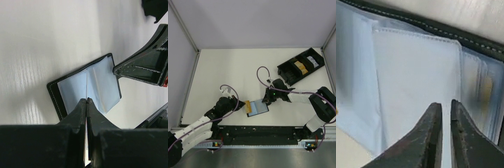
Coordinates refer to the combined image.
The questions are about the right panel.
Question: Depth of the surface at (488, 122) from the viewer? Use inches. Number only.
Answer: 6.0

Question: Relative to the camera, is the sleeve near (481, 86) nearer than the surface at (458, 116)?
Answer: no

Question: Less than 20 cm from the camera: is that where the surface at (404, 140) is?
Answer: yes

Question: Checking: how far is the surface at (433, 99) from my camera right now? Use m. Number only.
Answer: 0.165

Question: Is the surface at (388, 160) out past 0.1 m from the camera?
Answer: no

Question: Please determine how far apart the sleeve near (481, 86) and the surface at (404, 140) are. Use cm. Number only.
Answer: 5.9

